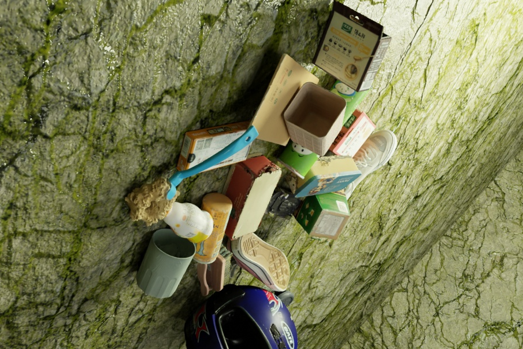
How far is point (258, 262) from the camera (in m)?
1.21
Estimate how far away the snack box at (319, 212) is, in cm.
128.3
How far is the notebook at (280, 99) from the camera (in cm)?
95.8
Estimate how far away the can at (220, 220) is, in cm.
104.5
